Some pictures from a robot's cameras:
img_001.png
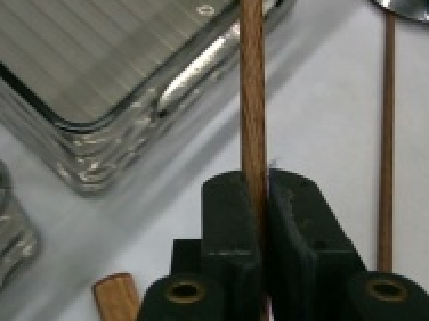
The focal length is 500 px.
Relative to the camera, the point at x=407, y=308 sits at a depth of 62 millimeters.
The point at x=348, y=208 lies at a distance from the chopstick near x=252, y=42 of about 149 millimeters.
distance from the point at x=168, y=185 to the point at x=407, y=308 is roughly 164 millimeters
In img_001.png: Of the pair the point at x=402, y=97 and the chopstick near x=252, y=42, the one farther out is the point at x=402, y=97.
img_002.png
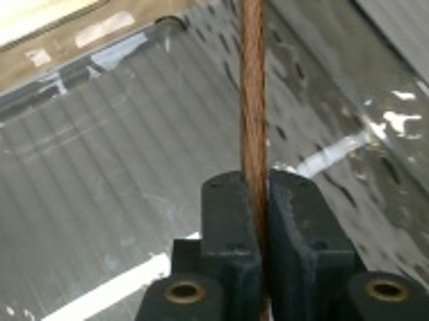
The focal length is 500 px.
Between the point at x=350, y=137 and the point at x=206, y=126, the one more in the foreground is the point at x=350, y=137.
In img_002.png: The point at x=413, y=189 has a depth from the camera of 163 millimeters.
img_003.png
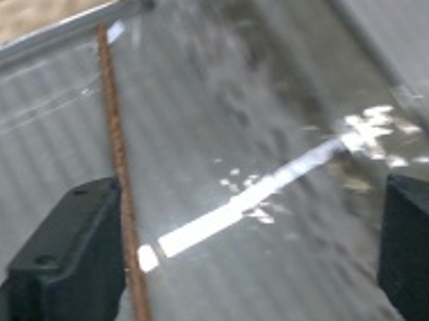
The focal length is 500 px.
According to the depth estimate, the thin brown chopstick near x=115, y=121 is 228 millimeters from the camera.
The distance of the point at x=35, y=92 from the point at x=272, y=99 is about 118 millimeters.
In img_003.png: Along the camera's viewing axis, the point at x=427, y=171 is 165 millimeters out.
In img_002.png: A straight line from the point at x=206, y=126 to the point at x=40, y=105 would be 84 millimeters long.
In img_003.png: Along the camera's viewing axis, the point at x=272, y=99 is 188 millimeters out.
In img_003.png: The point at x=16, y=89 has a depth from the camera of 236 millimeters.
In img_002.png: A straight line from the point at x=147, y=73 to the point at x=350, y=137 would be 120 millimeters long.
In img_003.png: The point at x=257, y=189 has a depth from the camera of 224 millimeters.
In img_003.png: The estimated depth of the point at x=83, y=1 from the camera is 249 millimeters.
